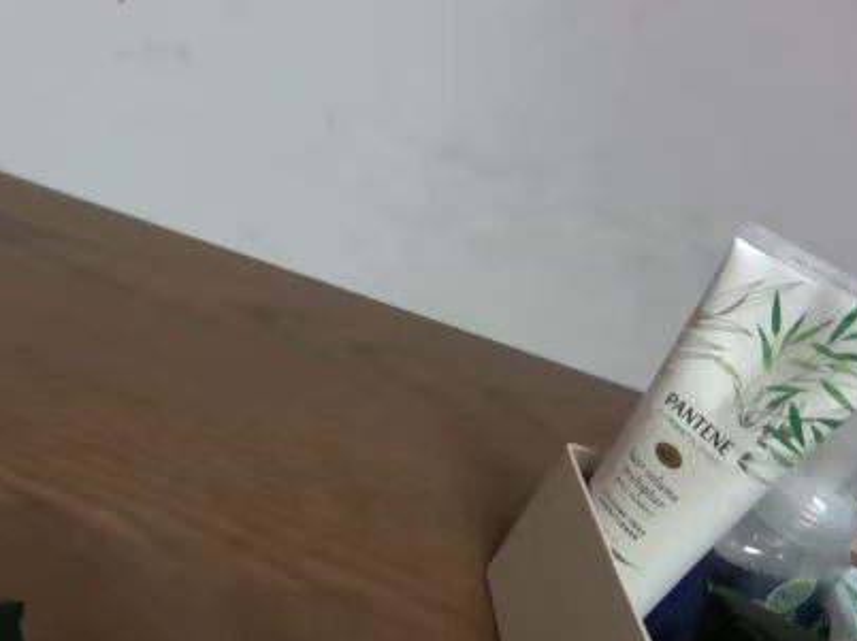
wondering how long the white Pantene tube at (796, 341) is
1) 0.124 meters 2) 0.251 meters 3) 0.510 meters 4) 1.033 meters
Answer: 1
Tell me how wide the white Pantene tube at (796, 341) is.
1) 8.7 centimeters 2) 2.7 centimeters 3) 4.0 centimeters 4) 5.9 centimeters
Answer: 4
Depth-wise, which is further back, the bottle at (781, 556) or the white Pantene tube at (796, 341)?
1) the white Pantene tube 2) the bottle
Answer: 2
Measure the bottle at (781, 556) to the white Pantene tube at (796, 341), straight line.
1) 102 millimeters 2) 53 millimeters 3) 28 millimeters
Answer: 1
